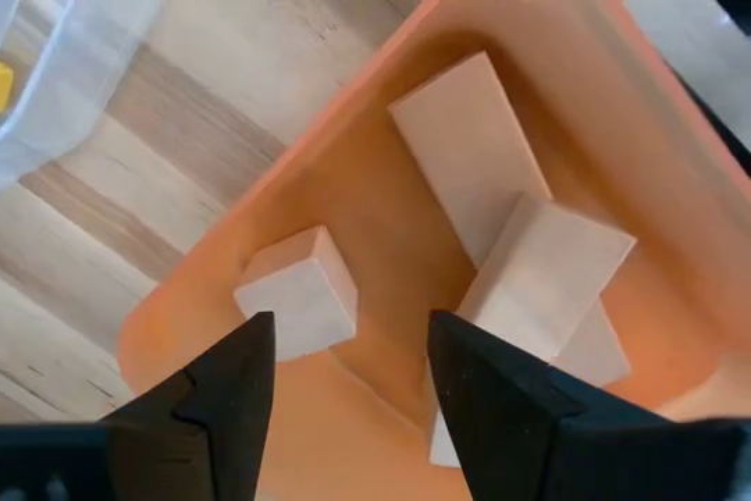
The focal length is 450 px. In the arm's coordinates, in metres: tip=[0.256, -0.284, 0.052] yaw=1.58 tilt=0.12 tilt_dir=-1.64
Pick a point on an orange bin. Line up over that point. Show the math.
Orange bin: at (341, 408)
Going straight down, the gripper lands at: (363, 247)
Gap right in the picture ~ -0.007 m
Gap up in the picture ~ -0.074 m
Picture right, in the arm's axes = (cos(yaw), sin(yaw)) = (cos(1.58), sin(1.58)) = (-0.009, 1.000)
Picture up, in the arm's axes = (-sin(yaw), cos(yaw)) = (-1.000, -0.009)
Move = gap right * picture right + gap up * picture up = -0.007 * (-0.009, 1.000) + (-0.074) * (-1.000, -0.009) = (0.074, -0.006) m
Target = tip + move = (0.256, -0.284) + (0.074, -0.006) = (0.330, -0.290) m
Distance to move = sqrt(0.074**2 + (-0.006)**2) = 0.074 m
Lined up to begin with (within 0.02 m)? 0.074 >= 0.02, so no
